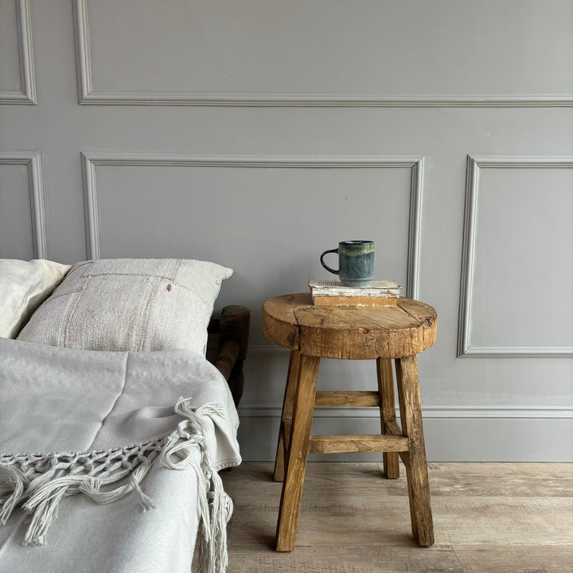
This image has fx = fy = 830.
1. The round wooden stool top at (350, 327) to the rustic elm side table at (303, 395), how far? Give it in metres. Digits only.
0.18
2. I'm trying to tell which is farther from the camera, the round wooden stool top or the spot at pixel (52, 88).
spot at pixel (52, 88)
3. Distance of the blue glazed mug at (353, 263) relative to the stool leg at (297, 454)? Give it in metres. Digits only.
0.44
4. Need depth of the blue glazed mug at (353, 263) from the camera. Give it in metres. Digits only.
1.85
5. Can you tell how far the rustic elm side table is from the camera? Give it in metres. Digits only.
1.71
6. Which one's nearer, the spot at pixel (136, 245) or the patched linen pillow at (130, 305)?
patched linen pillow at (130, 305)
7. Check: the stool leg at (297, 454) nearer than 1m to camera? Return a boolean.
False
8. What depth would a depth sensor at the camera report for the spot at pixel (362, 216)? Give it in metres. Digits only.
2.08
